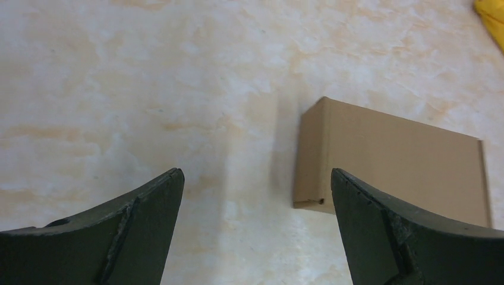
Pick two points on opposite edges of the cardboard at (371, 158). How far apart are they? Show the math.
Real size: about 18.8 cm
Endpoints: (297, 152), (484, 169)
Size in the image = sqrt((484 - 297)^2 + (169 - 152)^2) = 188 px
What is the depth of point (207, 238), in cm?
21.7
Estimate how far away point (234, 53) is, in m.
0.269
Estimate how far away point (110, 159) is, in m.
0.213
